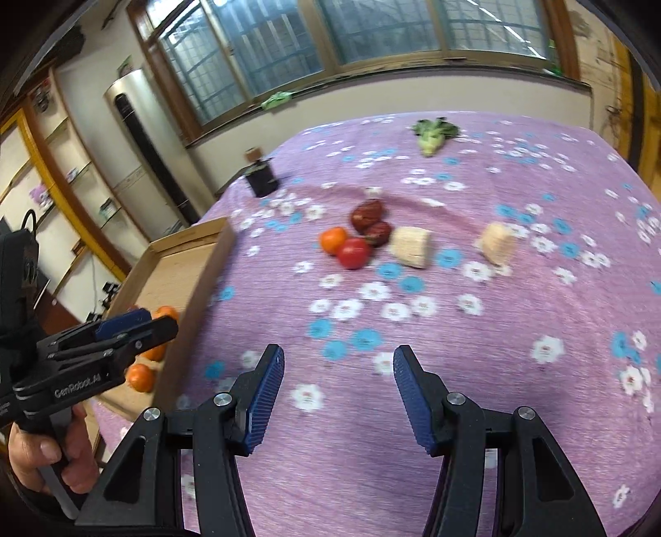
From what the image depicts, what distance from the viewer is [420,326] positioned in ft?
0.617

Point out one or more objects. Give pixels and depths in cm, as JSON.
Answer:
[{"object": "tomato", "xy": [353, 252], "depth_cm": 23.5}]

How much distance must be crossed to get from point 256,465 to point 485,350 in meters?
0.188

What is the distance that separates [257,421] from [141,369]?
241 millimetres

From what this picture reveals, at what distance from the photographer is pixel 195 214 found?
175.2cm

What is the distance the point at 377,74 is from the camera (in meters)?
0.936

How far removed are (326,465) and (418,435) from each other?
0.101m

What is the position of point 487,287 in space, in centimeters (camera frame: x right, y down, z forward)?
(12.6, 0.2, 18.8)

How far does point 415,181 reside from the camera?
32.0cm

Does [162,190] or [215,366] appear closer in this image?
[215,366]

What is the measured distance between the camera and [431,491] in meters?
0.108

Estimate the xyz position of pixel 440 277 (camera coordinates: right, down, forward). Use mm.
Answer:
(90, -6, 210)

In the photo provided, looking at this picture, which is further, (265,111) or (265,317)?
(265,111)

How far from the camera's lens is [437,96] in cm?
91.9

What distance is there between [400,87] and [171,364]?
4.529 ft

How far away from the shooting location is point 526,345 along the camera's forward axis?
0.145m

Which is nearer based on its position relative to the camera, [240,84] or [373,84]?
[373,84]

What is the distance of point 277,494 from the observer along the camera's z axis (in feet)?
0.427
